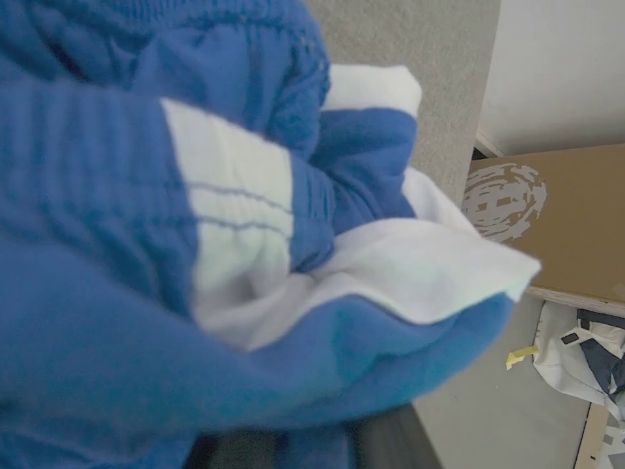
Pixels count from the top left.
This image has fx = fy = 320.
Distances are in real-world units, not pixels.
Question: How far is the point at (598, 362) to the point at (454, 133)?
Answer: Roughly 90.2 cm

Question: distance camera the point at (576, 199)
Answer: Roughly 51.2 cm

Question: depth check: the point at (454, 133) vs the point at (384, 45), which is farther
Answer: The point at (454, 133)

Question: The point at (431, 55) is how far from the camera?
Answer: Roughly 18.3 cm

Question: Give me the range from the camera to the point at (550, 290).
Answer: Roughly 51.8 cm

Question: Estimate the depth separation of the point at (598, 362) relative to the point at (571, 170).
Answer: Roughly 22.7 cm

